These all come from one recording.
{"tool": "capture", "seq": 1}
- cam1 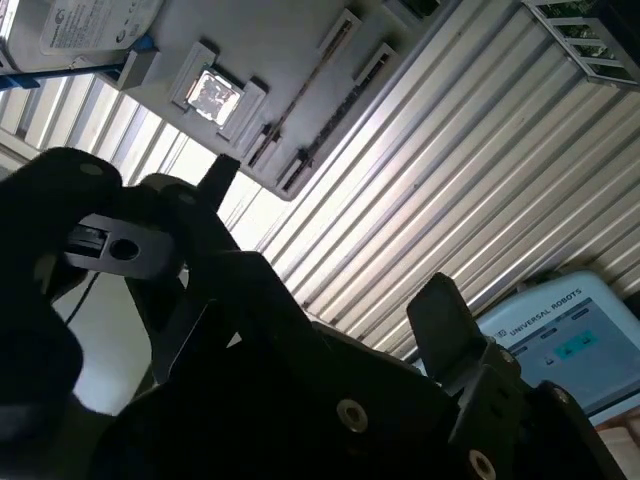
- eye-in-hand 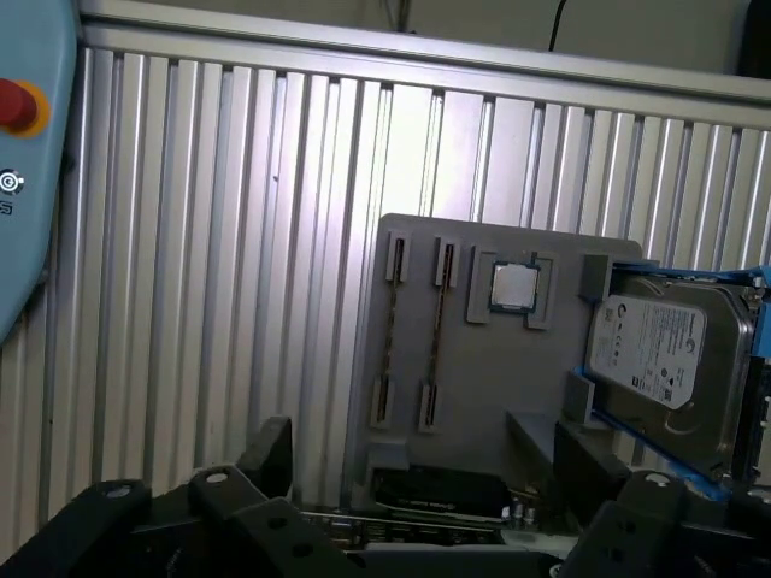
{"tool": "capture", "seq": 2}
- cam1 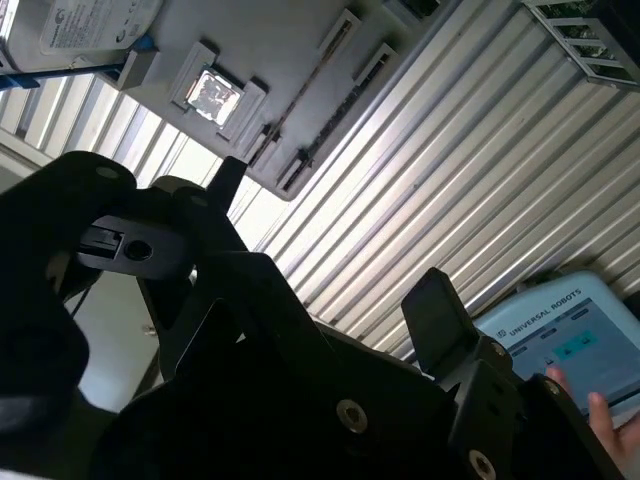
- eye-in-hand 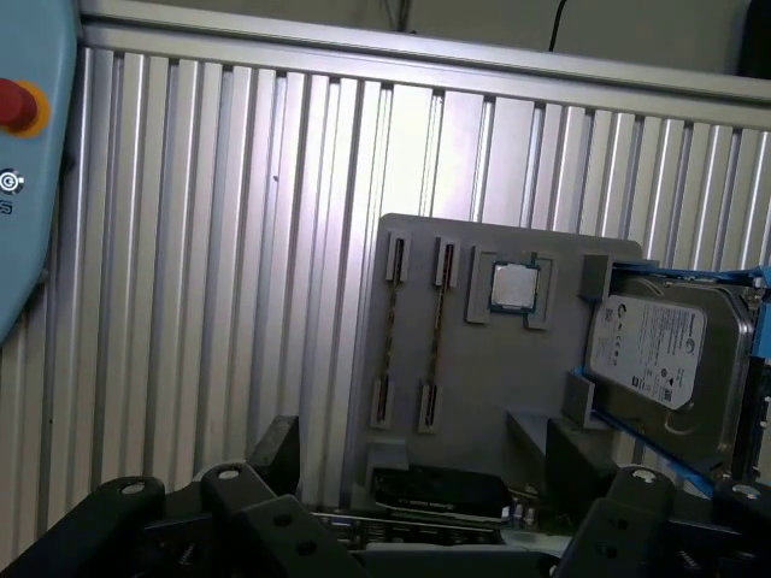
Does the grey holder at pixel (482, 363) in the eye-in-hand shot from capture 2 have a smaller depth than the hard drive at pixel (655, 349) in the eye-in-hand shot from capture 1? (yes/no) no
